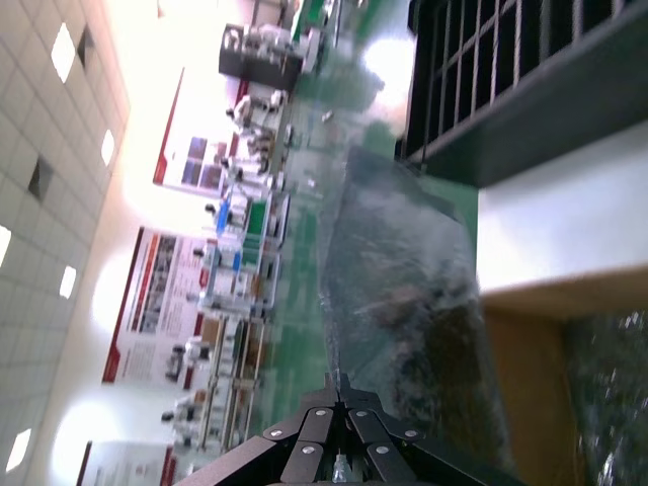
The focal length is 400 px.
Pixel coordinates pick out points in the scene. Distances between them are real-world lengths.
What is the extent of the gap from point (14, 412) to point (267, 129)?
5327 mm

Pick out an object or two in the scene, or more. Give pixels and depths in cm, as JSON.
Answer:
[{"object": "display boards", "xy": [193, 152], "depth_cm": 787.5}]

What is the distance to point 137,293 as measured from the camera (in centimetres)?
721.8

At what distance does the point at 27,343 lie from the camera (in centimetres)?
554.4

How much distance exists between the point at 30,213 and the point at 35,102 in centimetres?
136.0

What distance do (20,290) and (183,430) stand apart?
127.74 inches

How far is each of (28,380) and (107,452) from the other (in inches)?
68.52

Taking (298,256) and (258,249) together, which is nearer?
(298,256)

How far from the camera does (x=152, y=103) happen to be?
7828 mm

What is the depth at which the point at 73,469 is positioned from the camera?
6453 millimetres

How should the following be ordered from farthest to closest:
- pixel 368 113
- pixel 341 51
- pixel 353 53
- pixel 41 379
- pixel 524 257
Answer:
1. pixel 41 379
2. pixel 341 51
3. pixel 353 53
4. pixel 368 113
5. pixel 524 257

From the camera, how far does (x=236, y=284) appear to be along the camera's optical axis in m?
6.959

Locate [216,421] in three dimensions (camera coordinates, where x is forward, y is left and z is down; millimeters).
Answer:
(6204, 1650, 2836)

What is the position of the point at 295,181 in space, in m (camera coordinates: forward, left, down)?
(6.824, 0.448, -1.016)

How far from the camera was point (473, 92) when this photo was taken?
518 mm

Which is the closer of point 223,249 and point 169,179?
point 223,249

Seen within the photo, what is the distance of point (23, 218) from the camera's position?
4.854 metres

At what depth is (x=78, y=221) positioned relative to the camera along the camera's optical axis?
6407mm
